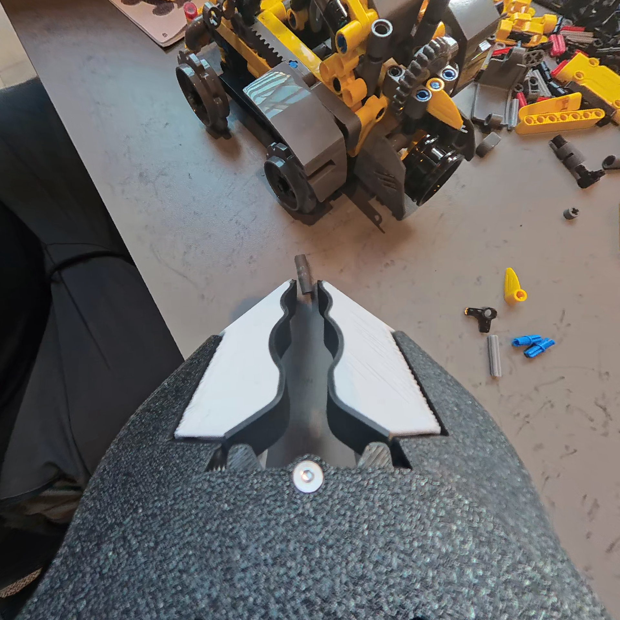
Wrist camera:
the grey bench seen at (140, 140) depth from viewpoint	7.0 inches
the small dark grey pin seen at (303, 275) to the grey axle seen at (493, 355) straight line	4.7 inches
the small black connector seen at (483, 317) / the grey bench seen at (140, 140) distance	9.8 inches
estimated depth of the small black connector seen at (483, 317)	6.0 inches
distance between the spot at pixel (67, 486) and the spot at pixel (571, 446)	14.9 inches
depth of the small dark grey pin seen at (303, 275)	6.1 inches
